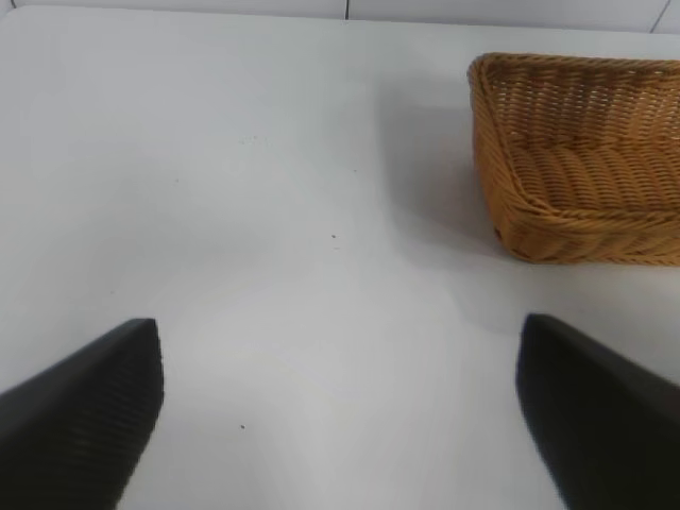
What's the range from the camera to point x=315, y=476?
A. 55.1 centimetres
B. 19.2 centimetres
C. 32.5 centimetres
C
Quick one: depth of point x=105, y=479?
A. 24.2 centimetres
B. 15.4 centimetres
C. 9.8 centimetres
C
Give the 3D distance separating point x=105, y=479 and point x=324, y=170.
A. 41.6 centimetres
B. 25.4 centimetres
A
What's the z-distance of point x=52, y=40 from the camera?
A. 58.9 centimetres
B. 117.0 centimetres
A
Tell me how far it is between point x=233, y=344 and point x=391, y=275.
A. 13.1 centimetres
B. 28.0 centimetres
A
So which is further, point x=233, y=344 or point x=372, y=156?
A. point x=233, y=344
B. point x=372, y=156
B
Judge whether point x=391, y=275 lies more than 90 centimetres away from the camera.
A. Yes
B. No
B
